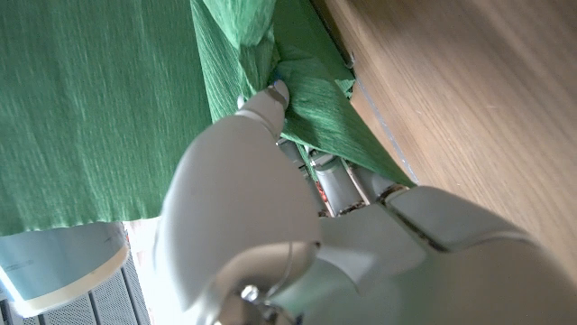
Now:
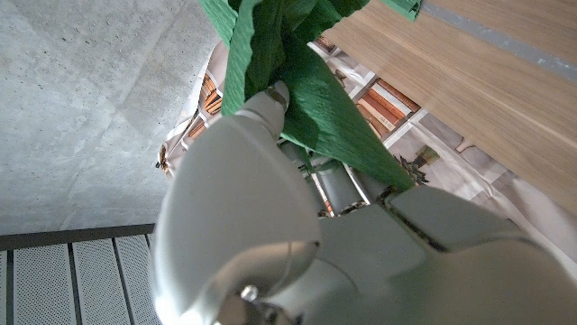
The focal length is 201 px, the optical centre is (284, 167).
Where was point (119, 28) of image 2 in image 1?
out of view
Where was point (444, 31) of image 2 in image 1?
[366, 104]
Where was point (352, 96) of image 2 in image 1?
hidden
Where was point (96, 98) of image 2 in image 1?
out of view
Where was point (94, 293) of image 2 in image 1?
out of view
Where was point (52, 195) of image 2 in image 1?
out of view
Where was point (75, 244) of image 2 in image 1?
out of view
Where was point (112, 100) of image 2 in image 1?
out of view
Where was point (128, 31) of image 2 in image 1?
out of view
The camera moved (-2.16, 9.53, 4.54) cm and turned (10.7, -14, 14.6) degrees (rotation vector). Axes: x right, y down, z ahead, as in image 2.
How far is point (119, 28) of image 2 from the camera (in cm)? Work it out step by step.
In image 1: out of view, so can't triangulate
Depth ≈ 73.2 cm
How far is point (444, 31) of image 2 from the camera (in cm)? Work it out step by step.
In image 1: (366, 104)
Lens distortion: small, but non-square pixels can throw off triangulation
Depth ≈ 28.7 cm
